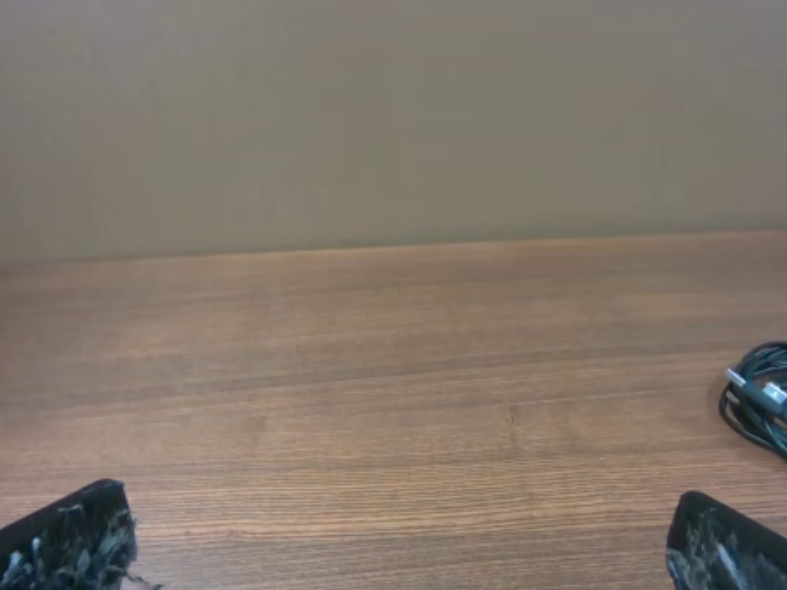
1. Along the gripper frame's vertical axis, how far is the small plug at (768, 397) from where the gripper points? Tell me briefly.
It's 122 millimetres down in the gripper's frame.
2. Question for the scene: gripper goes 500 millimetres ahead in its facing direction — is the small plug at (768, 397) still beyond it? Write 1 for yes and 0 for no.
0
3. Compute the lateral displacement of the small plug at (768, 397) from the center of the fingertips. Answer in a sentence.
The horizontal offset in the image from the tool tip to the small plug at (768, 397) is 218 millimetres to the right.
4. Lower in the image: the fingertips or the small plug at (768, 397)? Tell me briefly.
In the image, the fingertips appear lower than the small plug at (768, 397).
